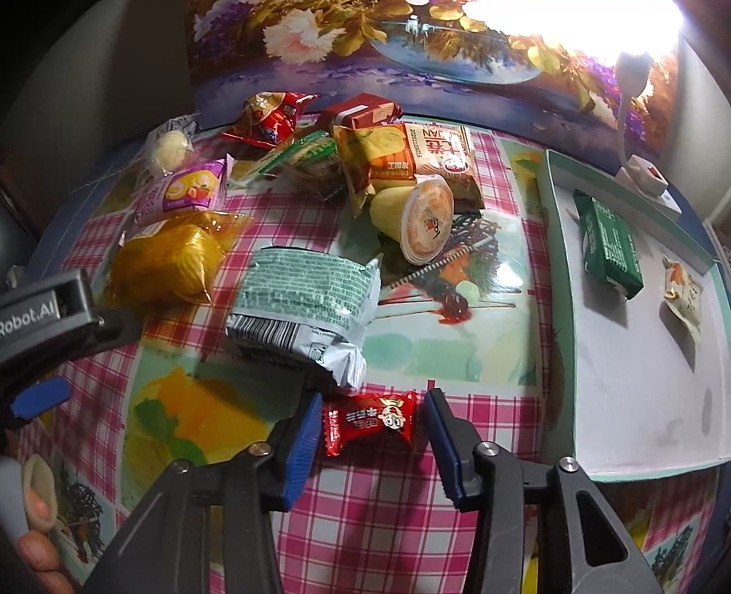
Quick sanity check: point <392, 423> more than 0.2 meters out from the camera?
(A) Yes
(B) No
(B)
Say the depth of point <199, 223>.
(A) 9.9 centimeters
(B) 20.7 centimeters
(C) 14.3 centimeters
(C)
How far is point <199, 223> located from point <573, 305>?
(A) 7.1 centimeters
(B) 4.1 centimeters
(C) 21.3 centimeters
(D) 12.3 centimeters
(C)
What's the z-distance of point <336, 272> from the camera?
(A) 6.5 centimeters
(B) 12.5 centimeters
(B)
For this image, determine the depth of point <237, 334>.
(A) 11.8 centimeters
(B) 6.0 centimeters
(A)
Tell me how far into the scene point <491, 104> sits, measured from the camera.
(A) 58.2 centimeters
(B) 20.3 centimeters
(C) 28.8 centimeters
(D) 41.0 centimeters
(B)
